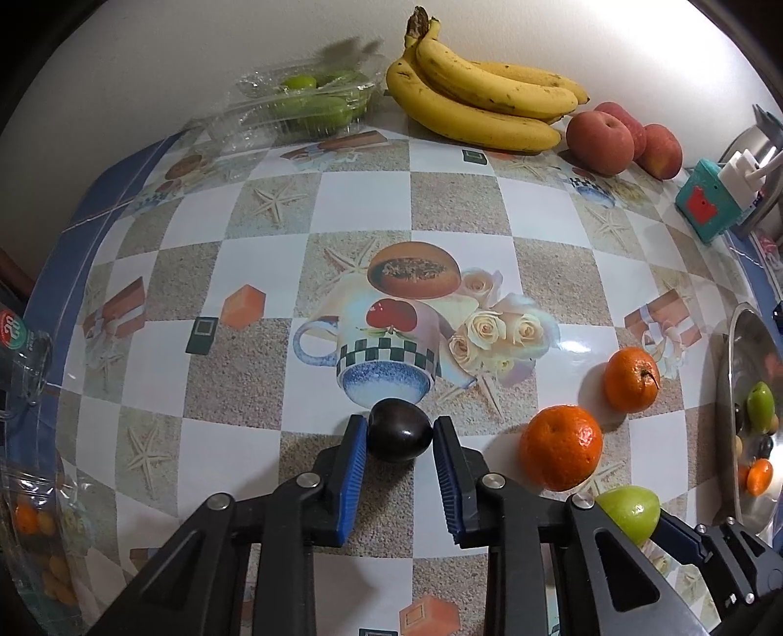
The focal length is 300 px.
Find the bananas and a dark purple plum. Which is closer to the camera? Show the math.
Bananas: pixel (480, 107), depth: about 19.6 cm
Dark purple plum: pixel (399, 431), depth: about 11.6 cm
Compare the depths: 11.6 < 19.6
Answer: dark purple plum
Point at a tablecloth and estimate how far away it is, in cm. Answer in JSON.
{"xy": [362, 206], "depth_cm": 18.8}
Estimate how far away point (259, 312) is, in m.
0.162
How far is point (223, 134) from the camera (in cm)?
22.0
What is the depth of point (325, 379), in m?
0.149
